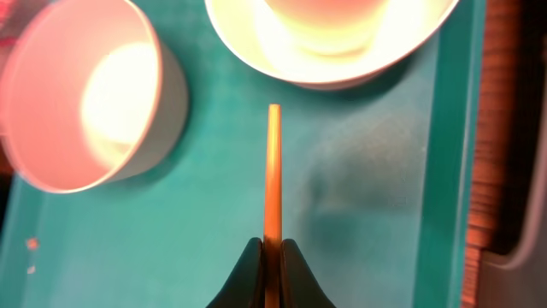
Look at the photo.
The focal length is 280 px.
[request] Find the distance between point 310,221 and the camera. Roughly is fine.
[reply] Approx. 16 centimetres.
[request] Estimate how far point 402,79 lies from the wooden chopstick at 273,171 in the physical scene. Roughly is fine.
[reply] Approx. 10 centimetres.
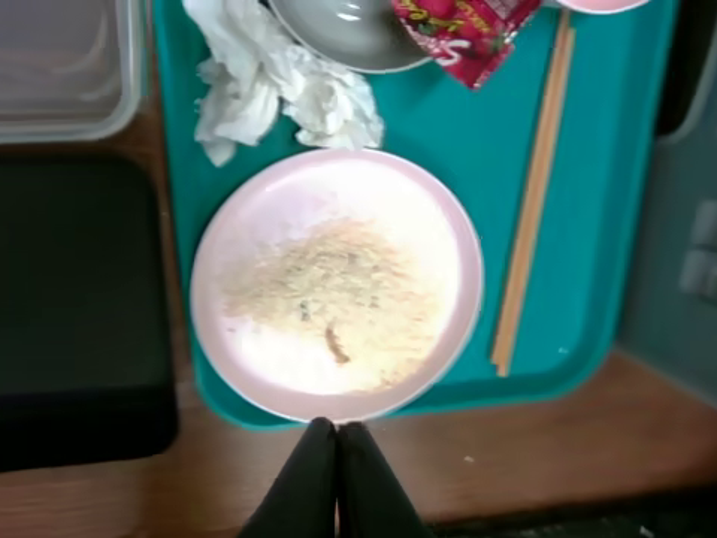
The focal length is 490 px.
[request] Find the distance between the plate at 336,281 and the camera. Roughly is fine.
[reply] Approx. 32 centimetres.
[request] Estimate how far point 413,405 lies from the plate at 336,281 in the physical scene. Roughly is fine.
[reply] Approx. 12 centimetres.
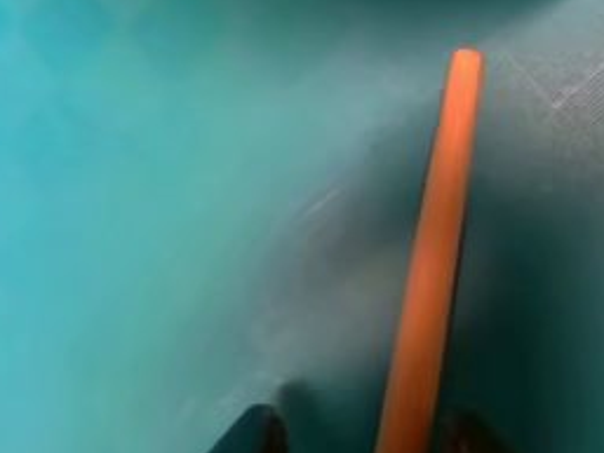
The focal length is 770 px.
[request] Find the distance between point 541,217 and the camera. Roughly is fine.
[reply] Approx. 10 centimetres.
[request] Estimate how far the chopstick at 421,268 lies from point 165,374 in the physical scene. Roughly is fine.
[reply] Approx. 4 centimetres.
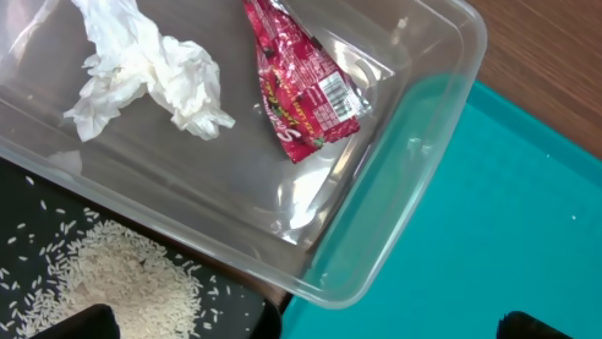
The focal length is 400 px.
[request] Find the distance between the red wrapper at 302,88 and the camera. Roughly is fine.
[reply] Approx. 28 centimetres.
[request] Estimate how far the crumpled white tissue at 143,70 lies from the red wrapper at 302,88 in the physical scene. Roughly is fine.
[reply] Approx. 10 centimetres.
